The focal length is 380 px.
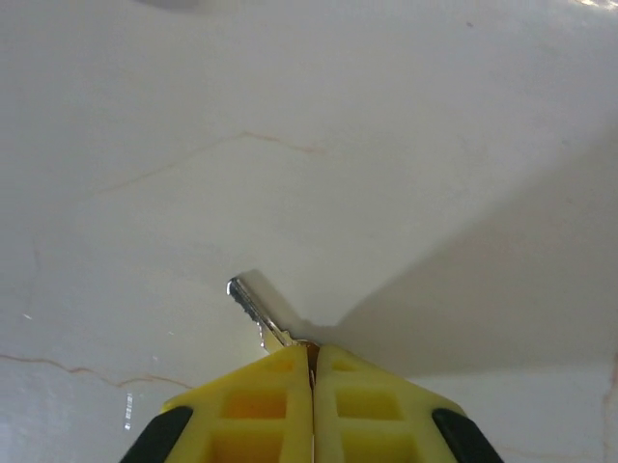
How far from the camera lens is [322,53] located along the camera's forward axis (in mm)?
85

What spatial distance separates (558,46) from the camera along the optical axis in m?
0.081

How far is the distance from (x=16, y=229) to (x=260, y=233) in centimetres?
6.4

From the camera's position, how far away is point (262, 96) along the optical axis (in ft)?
0.286

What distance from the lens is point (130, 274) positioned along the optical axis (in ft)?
0.316

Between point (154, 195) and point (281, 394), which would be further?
point (154, 195)

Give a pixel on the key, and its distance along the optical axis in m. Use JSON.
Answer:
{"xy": [253, 309], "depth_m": 0.095}

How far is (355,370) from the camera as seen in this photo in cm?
7.8

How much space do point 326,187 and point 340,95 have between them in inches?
0.82

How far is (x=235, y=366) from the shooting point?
0.320 ft

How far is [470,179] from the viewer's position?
0.282 feet

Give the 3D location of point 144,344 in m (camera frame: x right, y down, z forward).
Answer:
(-0.043, 0.030, 0.099)

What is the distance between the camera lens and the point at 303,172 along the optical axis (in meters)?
0.089

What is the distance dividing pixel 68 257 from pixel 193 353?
4.1cm

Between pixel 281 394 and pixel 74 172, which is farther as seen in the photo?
pixel 74 172

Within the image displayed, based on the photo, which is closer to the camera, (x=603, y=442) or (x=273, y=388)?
(x=273, y=388)

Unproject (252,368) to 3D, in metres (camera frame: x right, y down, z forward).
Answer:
(-0.011, 0.028, 0.078)

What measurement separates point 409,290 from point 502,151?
0.125 feet
